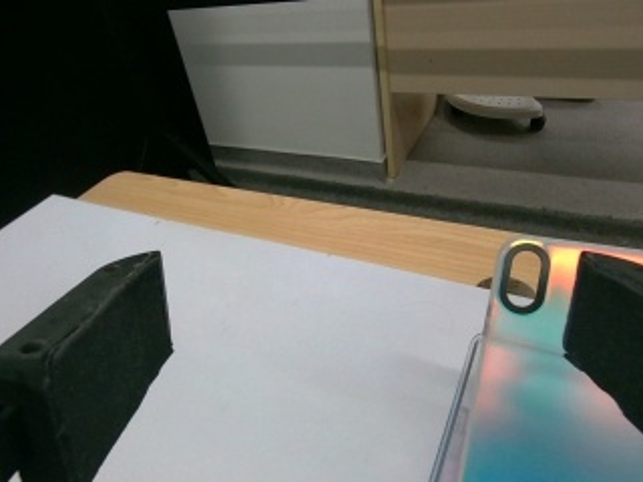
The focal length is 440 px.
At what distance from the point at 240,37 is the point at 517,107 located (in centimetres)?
104.0

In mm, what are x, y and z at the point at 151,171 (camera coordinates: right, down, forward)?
(-595, -243, 1535)

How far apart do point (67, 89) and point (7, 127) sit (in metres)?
0.196

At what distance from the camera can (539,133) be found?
5.515ft

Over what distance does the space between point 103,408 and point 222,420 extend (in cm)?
23.8

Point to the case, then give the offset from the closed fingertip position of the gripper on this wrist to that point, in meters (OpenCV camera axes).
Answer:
[545,400], offset (0.087, 0.063, 0.075)

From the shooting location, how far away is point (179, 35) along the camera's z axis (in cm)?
157.0

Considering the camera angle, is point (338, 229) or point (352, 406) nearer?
point (352, 406)

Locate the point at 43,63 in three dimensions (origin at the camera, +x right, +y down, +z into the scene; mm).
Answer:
(-708, -453, 1110)

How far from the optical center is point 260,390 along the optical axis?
11.61 inches

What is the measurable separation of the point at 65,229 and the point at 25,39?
86.2 cm

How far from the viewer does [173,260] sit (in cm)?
42.0

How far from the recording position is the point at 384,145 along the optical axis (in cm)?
151.5

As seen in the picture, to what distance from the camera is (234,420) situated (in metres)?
0.281

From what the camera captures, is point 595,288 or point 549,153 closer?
point 595,288

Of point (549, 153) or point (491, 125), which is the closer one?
point (549, 153)

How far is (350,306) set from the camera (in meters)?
0.338

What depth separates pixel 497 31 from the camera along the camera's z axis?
1136mm
